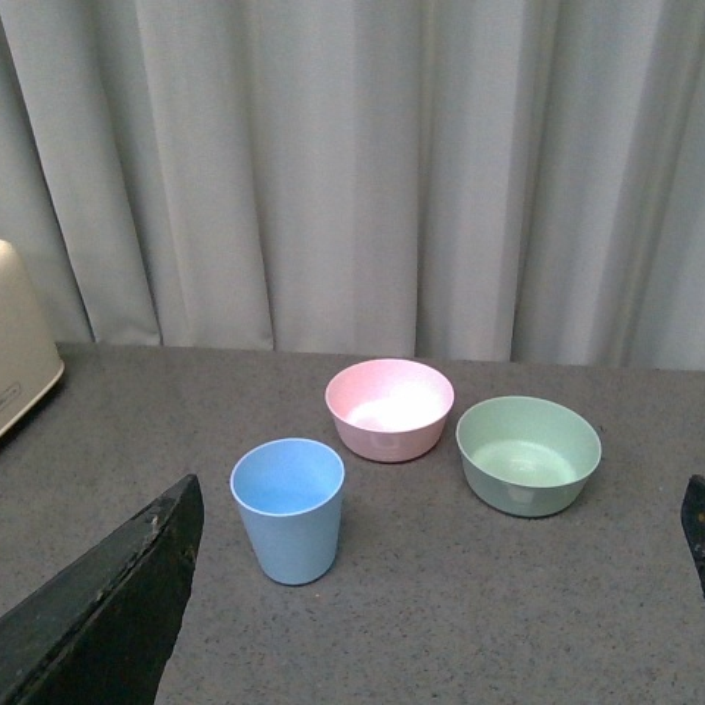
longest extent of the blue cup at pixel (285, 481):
0.101 metres.
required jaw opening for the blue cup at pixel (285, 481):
0.065 metres.
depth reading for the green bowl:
0.534 metres.
